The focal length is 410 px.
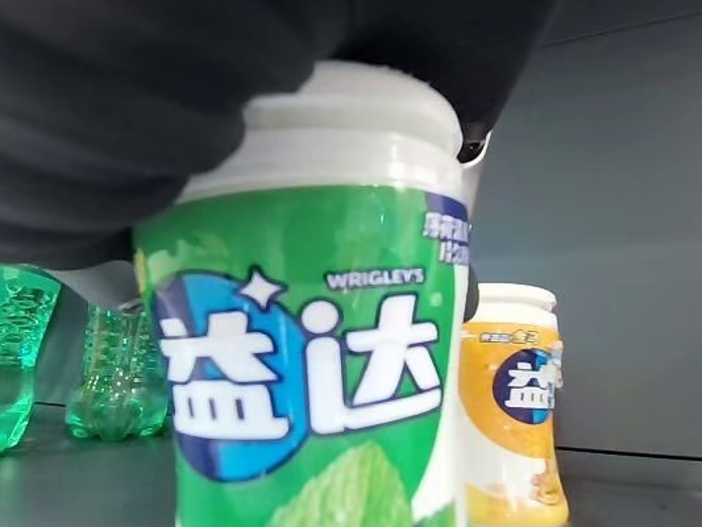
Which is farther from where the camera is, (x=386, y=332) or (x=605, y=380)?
(x=605, y=380)

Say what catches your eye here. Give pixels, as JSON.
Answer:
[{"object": "smooth round green plastic jar", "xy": [311, 381]}]

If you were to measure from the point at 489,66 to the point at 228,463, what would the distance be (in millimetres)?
74

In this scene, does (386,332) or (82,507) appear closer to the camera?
(386,332)

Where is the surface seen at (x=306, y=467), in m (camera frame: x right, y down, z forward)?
(-0.006, 0.030, 0.060)

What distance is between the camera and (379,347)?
0.206ft

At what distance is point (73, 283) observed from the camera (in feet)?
0.294

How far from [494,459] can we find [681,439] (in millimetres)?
177

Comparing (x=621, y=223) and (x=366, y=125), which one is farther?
(x=621, y=223)

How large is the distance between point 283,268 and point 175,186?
0.021 metres

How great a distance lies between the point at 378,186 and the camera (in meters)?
0.061

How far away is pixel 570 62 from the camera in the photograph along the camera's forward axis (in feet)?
1.066

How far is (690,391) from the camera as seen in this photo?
0.261 meters

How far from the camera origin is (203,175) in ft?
0.206

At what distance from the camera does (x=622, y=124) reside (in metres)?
0.303

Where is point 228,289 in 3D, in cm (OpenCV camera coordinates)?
(-1.8, 0.4, 6.0)

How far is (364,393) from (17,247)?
2.39 inches

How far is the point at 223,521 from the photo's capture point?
63 millimetres
